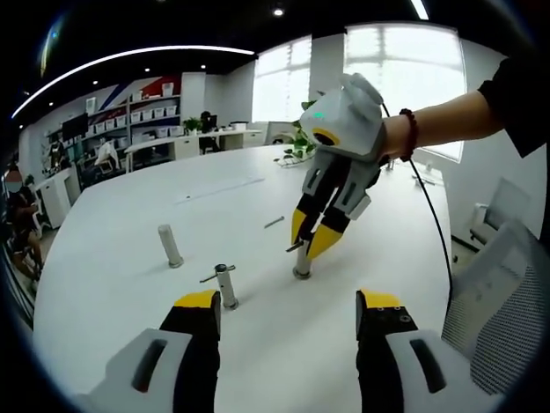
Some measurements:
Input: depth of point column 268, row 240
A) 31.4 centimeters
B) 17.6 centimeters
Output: A
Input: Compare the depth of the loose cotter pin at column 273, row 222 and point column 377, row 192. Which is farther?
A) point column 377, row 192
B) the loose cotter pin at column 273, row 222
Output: A
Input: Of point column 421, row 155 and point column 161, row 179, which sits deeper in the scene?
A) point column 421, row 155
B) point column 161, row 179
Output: A
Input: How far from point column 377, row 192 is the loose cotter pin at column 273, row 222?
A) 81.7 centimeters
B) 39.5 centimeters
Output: B
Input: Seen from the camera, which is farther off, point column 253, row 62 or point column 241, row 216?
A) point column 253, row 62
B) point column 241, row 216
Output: A
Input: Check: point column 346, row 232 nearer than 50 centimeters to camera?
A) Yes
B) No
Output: A
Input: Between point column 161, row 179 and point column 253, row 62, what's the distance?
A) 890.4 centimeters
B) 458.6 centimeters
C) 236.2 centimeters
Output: B
